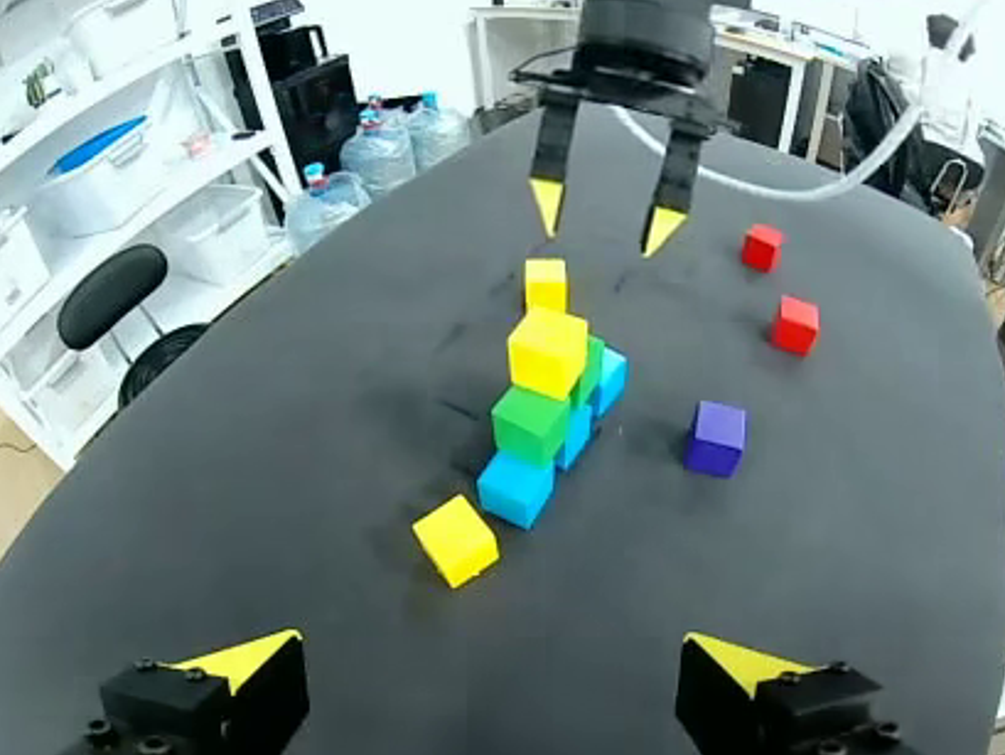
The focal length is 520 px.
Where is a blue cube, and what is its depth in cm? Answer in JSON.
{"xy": [512, 488], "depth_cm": 26.4}
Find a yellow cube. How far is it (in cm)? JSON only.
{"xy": [458, 539], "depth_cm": 25.1}
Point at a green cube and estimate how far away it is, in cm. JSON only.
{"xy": [529, 421], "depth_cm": 25.1}
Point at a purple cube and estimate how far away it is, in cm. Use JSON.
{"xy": [716, 446], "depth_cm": 27.2}
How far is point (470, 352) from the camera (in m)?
0.367
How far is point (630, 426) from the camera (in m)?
0.317
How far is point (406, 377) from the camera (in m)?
0.358
